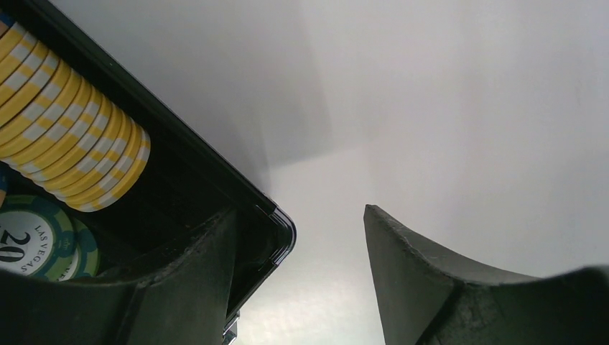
The z-distance from the camera to the green chip @ <36, 236> is 4.6 inches.
Of the spot at <435, 67> and the spot at <175, 75>, the lower depth value goes to the spot at <175, 75>.
Comparing the spot at <528, 273> with the spot at <78, 205>, the nearer to the camera is the spot at <78, 205>.
Between the spot at <480, 205> and the spot at <539, 305>, the lens is nearest to the spot at <539, 305>.
The distance from the camera to the spot at <241, 314> is 6.8 inches.
